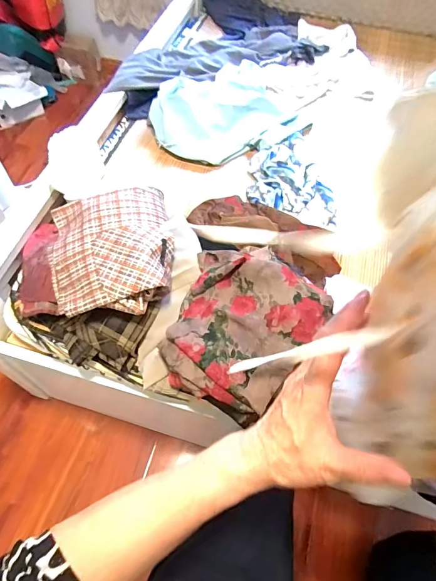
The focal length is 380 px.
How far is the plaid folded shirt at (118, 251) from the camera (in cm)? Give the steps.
Endpoints: (137, 187), (137, 315)
Actual size ≈ 24.6 cm
Size in pixels = 315 − 187 = 128 px
Distance from the camera = focal length × actual size ÷ size in pixels = 380 × 24.6 ÷ 128 = 73.0 cm
